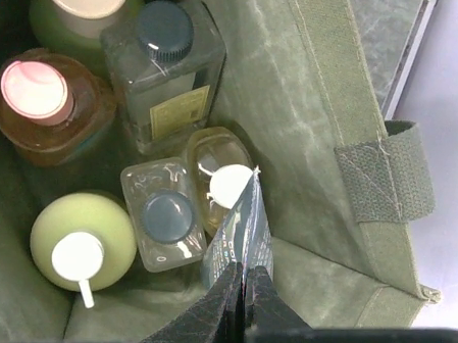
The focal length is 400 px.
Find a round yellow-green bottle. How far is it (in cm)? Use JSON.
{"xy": [83, 241], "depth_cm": 25.7}
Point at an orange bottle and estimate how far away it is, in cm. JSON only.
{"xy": [220, 174], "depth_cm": 27.4}
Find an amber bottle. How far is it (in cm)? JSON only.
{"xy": [37, 97], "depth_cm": 20.5}
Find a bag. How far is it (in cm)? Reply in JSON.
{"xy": [297, 215], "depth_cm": 28.1}
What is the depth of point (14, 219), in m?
0.300
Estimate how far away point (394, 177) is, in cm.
17.9
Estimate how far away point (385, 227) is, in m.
0.192
